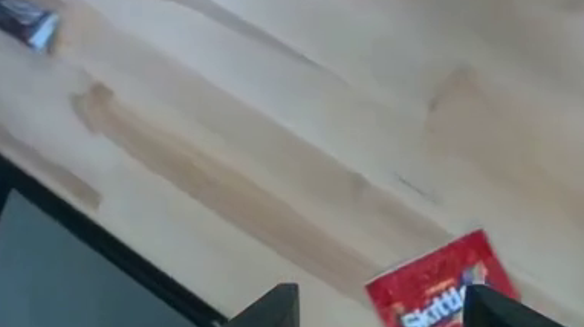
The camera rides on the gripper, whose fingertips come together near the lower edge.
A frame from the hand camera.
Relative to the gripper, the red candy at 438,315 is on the right.
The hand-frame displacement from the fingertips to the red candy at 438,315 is 4.6 cm to the right, 10.7 cm down and 18.1 cm forward.
